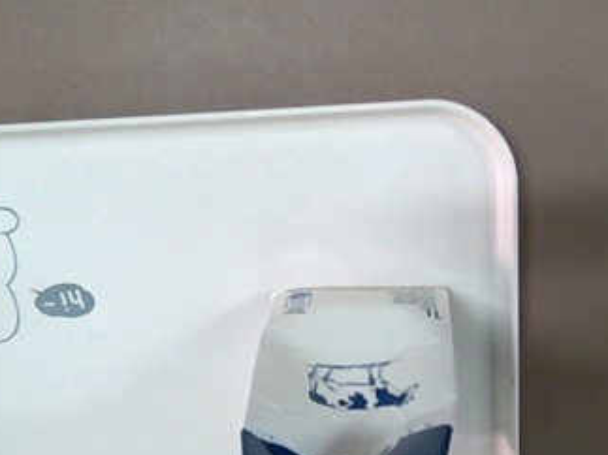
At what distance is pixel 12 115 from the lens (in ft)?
1.107

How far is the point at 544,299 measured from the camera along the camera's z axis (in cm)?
30.5

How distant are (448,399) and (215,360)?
14.9cm

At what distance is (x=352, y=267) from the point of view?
1.027 feet

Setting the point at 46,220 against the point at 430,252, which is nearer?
the point at 430,252

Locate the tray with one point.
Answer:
(132, 337)

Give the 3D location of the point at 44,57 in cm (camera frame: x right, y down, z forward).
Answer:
(-10.8, -7.1, 33.0)

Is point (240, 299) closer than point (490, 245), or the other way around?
point (490, 245)

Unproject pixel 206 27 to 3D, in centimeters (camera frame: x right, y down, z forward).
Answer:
(-3.9, -8.1, 31.5)

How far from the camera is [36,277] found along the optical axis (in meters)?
0.348

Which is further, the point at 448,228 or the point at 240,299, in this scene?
the point at 240,299

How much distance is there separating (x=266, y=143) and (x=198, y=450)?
14.9 centimetres

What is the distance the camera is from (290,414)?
0.205 m

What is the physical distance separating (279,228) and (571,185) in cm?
12.5

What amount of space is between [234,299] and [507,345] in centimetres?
12.2

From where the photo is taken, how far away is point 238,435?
13.42 inches

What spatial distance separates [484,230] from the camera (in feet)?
0.972

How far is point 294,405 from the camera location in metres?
0.210
